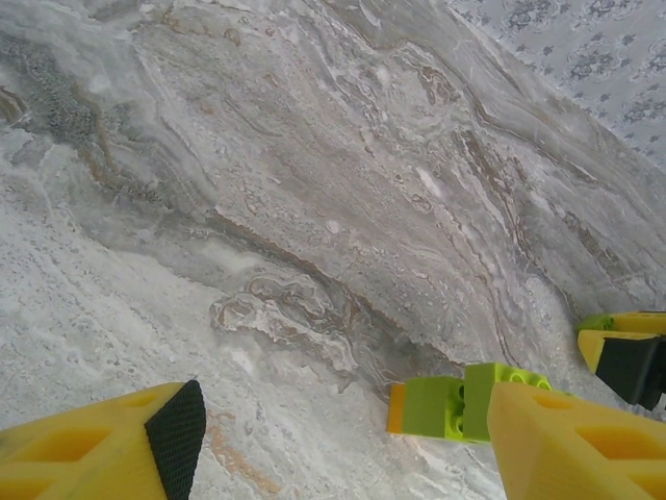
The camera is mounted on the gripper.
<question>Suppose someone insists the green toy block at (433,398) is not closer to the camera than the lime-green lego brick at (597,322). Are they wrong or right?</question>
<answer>wrong</answer>
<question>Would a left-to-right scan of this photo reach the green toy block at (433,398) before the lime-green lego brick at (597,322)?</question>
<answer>yes</answer>
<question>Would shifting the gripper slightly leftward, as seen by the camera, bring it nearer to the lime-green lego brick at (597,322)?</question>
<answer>no</answer>
